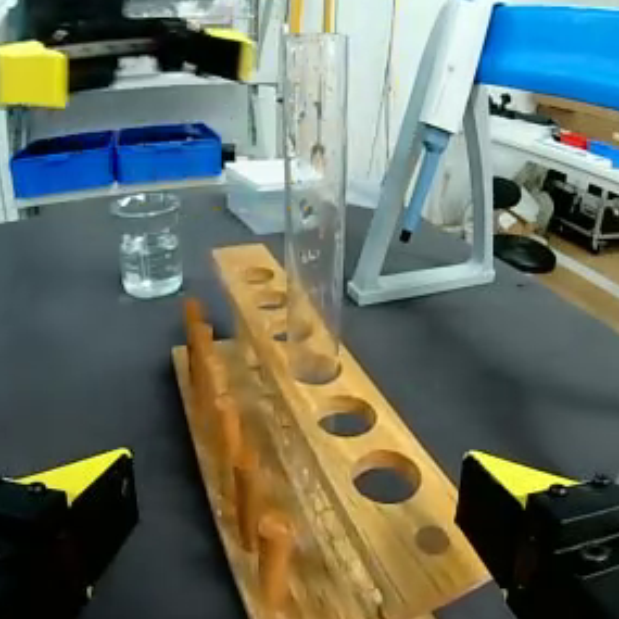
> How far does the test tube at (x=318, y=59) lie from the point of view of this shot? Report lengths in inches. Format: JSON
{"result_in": 4.7}
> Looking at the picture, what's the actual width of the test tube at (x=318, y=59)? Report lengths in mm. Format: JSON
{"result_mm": 18}
